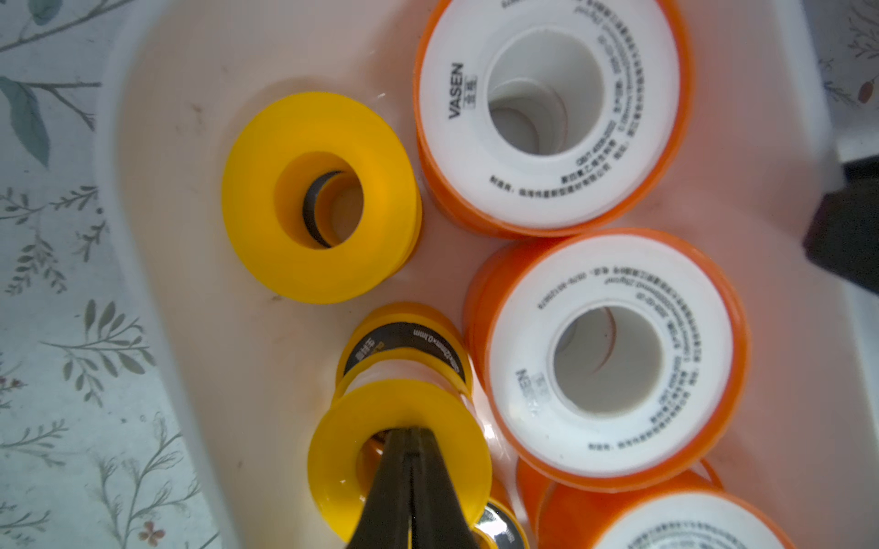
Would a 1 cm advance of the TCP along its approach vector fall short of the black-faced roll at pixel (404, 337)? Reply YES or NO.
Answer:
YES.
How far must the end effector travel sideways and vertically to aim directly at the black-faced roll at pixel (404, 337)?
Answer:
Left 1 cm; up 2 cm.
